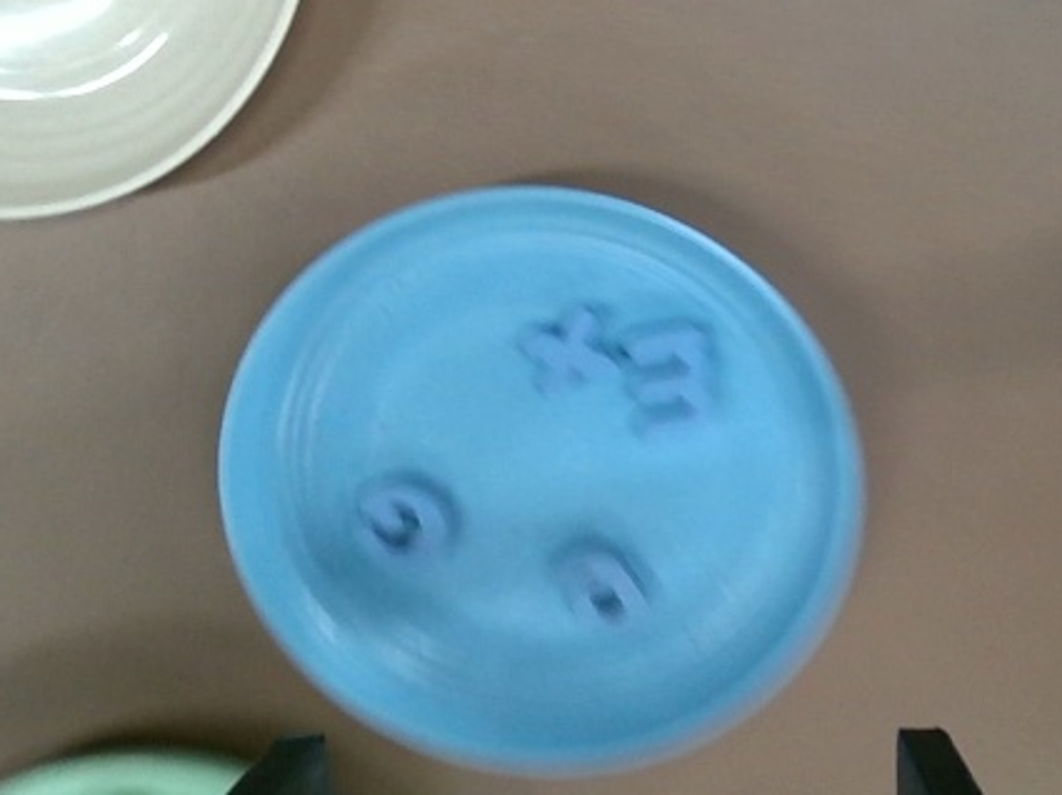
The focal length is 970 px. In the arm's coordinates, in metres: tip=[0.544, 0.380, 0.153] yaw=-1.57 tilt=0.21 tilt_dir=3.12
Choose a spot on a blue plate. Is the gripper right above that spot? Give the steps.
Blue plate: pixel (748, 498)
Going straight down, the gripper lands at: (641, 427)
Offset right in the picture: about 0.035 m
Offset up in the picture: about -0.026 m
Picture right, in the arm's axes = (cos(yaw), sin(yaw)) = (cos(-1.57), sin(-1.57)) = (0.001, -1.000)
Picture up, in the arm's axes = (-sin(yaw), cos(yaw)) = (1.000, 0.001)
Move = offset right * picture right + offset up * picture up = 0.035 * (0.001, -1.000) + (-0.026) * (1.000, 0.001) = (-0.026, -0.035) m
Goal = tip + move = (0.544, 0.380) + (-0.026, -0.035) = (0.518, 0.345) m
Distance to move = sqrt((-0.026)^2 + (-0.035)^2) = 0.044 m
Lined up (within 0.02 m)? 0.044 >= 0.02, so no
